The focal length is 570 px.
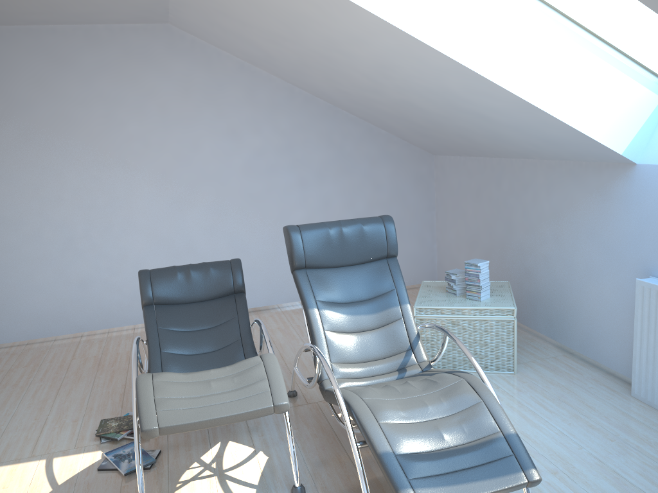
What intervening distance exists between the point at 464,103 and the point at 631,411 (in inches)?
88.9

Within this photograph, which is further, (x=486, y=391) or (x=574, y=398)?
(x=574, y=398)

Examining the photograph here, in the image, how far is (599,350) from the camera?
4.16 meters

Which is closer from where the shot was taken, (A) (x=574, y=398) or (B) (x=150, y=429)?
(B) (x=150, y=429)

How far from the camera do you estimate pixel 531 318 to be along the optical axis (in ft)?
16.2

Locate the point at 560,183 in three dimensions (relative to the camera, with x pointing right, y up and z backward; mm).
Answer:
(1775, 485, -4366)

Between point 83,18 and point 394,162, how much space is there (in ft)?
10.9

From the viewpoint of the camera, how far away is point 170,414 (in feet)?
7.99

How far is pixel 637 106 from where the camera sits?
3.56 m

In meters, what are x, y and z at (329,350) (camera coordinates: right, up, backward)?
(0.00, -0.62, -3.40)

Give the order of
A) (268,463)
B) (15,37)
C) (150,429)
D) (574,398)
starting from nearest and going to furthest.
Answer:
(150,429) < (268,463) < (574,398) < (15,37)

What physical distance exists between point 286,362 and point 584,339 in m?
2.32

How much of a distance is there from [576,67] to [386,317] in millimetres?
1890

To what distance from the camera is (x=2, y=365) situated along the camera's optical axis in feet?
16.5

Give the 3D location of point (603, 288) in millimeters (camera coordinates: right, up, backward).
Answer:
(1951, -300, -4057)

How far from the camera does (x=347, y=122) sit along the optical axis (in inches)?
238

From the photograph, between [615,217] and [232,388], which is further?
[615,217]

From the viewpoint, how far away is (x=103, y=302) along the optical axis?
5.67 m

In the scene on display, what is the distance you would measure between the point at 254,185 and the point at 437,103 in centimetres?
234

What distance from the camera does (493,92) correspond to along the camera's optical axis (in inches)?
136

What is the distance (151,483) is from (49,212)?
3251 millimetres

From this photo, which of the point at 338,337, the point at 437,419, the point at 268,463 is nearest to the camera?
the point at 437,419

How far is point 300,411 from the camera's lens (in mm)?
3829
